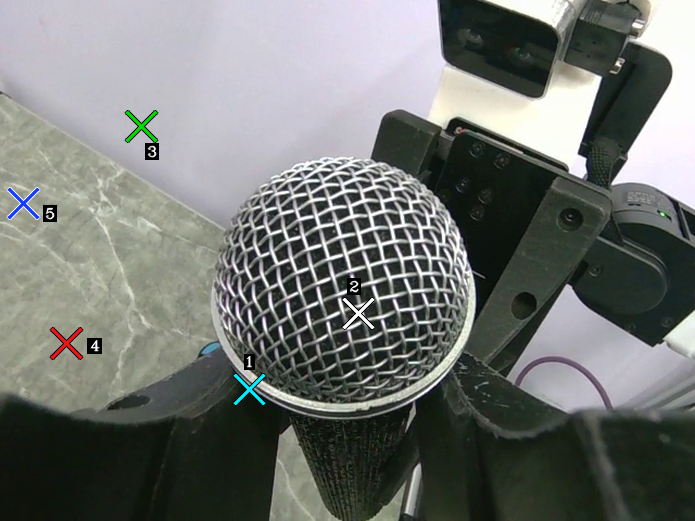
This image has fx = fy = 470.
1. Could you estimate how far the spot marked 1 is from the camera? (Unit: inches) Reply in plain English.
Estimated at 3.7 inches.
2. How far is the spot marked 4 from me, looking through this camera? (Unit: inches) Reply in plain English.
I'd say 17.5 inches.
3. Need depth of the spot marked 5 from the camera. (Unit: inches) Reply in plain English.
The depth is 20.7 inches.
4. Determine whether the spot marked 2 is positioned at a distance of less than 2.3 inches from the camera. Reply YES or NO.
NO
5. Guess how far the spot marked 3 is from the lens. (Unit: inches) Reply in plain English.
Roughly 25.0 inches from the viewpoint.
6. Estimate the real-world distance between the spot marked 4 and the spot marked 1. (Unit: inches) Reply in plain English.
It comes to 16.8 inches.
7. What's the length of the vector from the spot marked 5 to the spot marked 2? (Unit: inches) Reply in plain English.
Around 22.5 inches.
